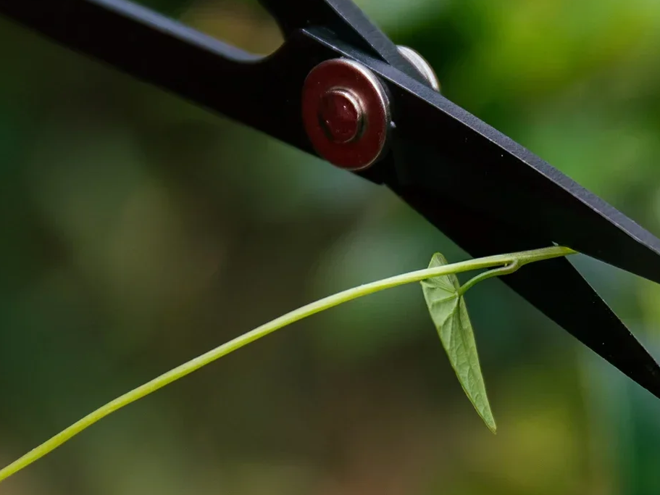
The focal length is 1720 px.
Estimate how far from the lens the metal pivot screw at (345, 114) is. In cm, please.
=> 22.0 cm
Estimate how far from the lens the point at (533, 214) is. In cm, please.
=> 20.4 cm
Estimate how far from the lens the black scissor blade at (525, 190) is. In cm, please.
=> 20.3 cm
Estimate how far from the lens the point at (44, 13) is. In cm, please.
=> 26.2 cm
